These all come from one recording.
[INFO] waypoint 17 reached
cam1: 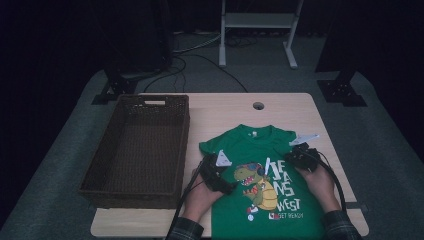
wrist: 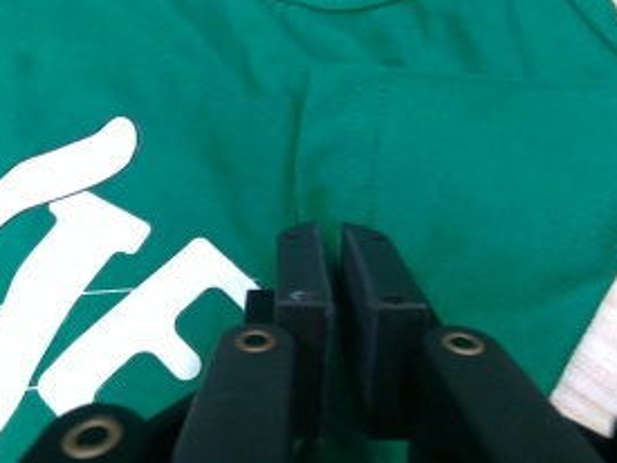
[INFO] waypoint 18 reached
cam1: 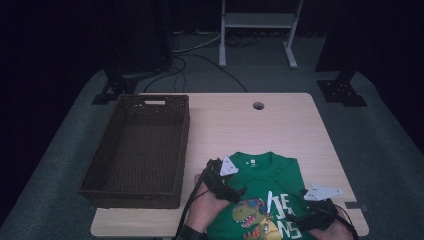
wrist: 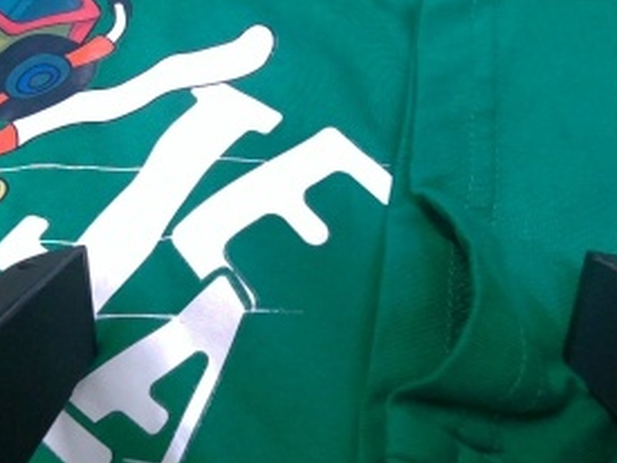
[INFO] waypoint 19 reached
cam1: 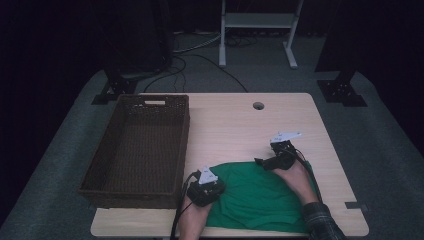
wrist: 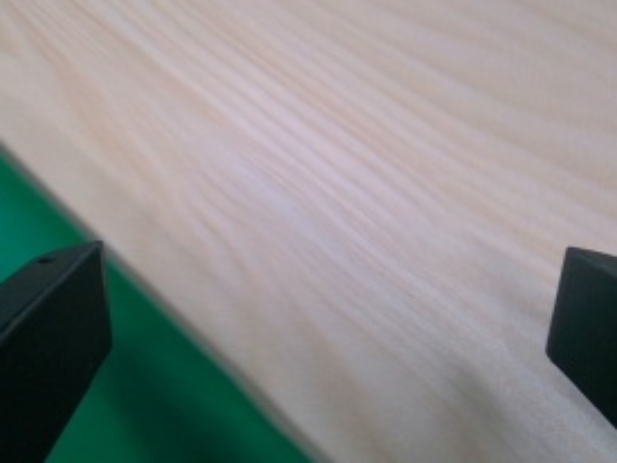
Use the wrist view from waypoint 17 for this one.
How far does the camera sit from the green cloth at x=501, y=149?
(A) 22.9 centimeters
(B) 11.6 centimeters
B
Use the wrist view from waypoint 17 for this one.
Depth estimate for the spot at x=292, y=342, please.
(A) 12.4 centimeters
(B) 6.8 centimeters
B
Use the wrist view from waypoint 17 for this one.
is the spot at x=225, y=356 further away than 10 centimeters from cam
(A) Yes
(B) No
B
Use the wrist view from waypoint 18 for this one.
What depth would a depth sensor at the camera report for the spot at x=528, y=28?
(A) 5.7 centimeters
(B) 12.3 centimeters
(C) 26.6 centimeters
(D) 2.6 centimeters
B
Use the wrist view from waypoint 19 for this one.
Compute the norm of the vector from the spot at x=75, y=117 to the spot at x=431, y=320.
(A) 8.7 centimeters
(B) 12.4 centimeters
B
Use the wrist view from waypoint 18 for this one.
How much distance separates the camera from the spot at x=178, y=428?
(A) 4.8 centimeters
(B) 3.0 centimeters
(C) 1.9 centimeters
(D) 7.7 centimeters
D
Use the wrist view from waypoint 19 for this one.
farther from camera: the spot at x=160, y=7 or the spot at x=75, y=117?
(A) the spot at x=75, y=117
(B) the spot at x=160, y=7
B
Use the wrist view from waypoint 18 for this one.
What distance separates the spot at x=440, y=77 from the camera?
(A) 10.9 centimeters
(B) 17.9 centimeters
A
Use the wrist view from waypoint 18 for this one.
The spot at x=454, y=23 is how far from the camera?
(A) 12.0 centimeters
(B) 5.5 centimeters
A
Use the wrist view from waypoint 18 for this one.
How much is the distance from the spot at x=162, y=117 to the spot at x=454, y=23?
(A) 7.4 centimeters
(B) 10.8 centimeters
A
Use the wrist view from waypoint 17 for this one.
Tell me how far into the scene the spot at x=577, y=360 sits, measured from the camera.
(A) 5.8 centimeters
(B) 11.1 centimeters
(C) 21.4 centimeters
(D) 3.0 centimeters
B
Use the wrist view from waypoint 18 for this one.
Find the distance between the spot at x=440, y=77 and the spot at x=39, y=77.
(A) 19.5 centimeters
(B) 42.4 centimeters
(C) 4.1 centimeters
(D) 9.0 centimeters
D
